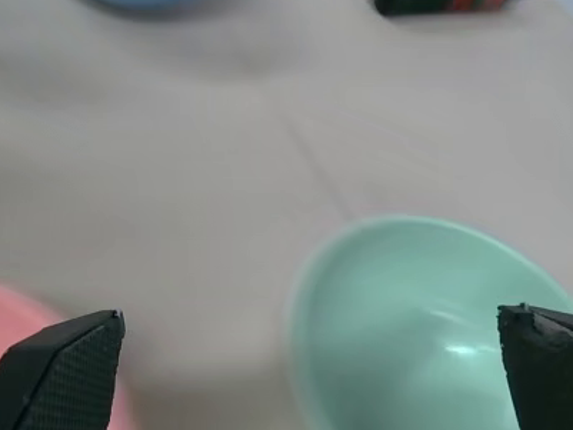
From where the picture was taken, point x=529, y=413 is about 0.088 meters away.
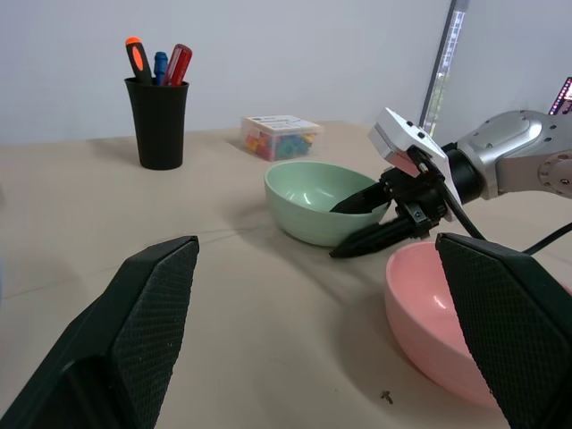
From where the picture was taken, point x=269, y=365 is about 0.230 meters away.
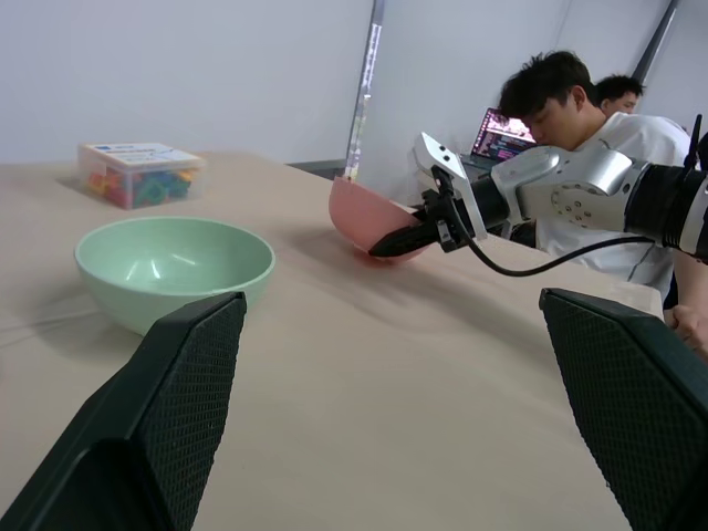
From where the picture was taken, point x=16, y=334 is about 0.285 meters away.
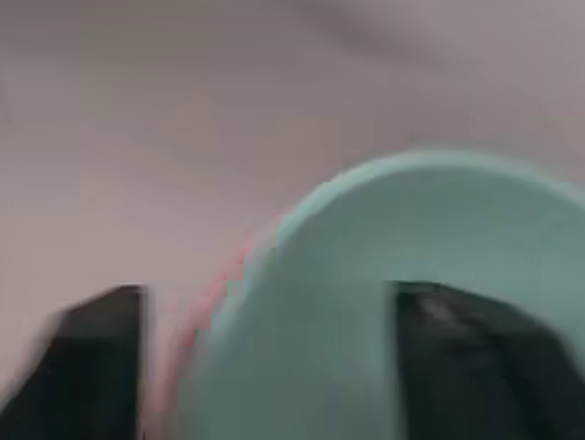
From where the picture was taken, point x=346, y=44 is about 0.247 meters away.
